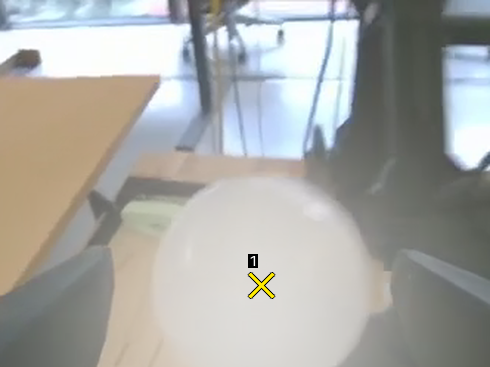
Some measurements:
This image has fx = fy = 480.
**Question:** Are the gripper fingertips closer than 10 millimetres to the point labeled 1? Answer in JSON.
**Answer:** {"result": false}

